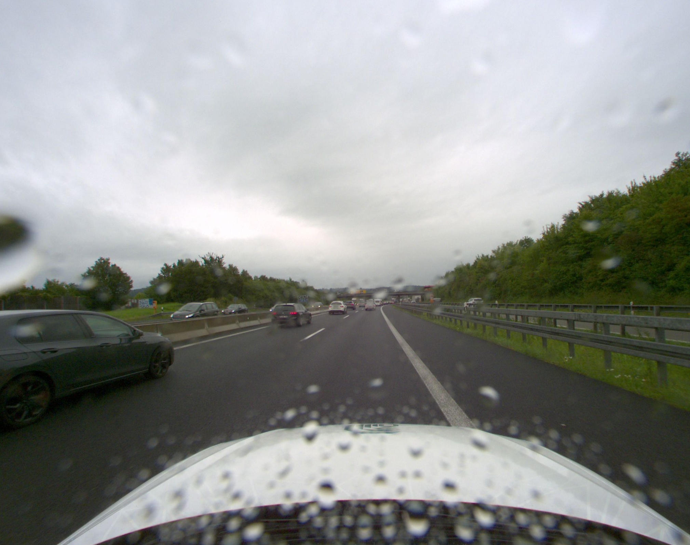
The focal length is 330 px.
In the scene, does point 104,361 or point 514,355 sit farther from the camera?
point 514,355

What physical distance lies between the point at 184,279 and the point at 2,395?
53472 millimetres

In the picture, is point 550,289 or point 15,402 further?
point 550,289

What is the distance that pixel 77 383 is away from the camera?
5.01 m

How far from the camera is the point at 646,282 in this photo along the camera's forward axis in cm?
2425

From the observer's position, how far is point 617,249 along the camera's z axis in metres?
28.1

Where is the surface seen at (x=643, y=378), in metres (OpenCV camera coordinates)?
(5.76, 2.01, 5.87)

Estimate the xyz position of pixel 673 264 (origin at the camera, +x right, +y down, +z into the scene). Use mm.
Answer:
(23824, -601, 22556)

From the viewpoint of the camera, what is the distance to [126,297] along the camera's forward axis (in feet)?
164

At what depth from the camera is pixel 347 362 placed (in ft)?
26.9

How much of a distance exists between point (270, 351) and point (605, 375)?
8.63 m

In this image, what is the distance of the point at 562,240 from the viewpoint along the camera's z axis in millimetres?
43460

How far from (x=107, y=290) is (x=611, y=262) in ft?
199

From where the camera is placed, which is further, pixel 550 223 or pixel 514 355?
pixel 550 223

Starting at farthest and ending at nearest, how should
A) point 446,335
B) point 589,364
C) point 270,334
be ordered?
point 270,334
point 446,335
point 589,364

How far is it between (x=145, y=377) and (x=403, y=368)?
515 centimetres

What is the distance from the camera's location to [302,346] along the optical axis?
455 inches

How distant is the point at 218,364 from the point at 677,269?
3024 centimetres

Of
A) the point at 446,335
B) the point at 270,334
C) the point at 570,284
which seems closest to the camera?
the point at 446,335

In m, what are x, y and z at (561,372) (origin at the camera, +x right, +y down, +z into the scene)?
(4.46, 2.03, 6.39)

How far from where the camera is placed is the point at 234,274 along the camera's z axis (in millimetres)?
79798

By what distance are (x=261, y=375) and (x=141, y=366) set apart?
2.20 meters

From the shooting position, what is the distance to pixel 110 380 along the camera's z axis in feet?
18.8
